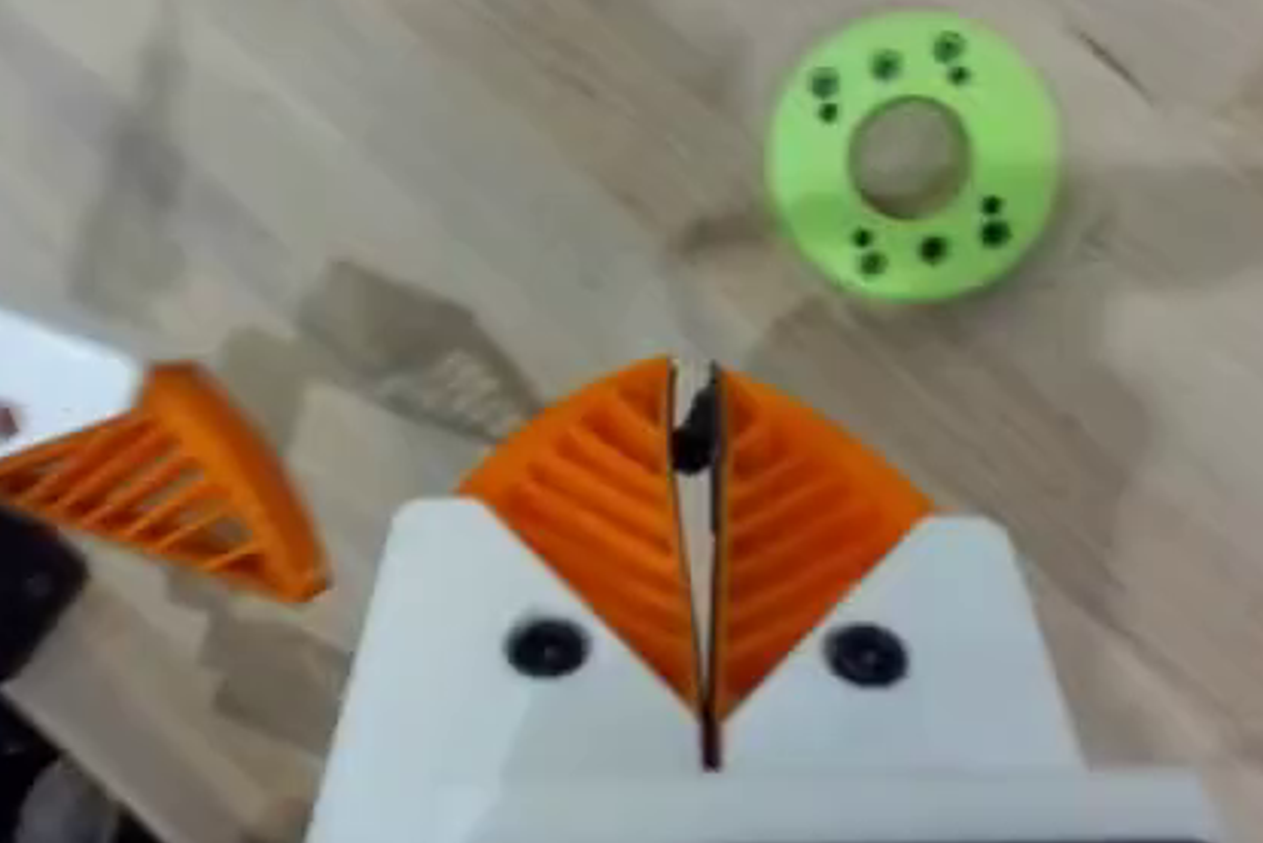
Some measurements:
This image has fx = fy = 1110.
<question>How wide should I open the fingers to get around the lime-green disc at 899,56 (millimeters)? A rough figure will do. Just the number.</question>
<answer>87</answer>
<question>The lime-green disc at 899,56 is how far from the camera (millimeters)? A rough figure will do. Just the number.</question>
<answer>340</answer>
